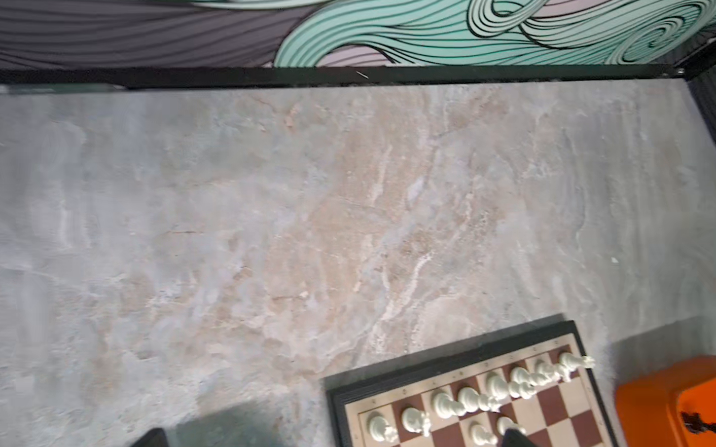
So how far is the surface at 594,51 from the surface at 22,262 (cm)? They're about 76.8 cm apart.
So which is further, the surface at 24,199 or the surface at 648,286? Probably the surface at 648,286.
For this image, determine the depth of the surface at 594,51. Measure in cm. Roughly 58.4 cm.
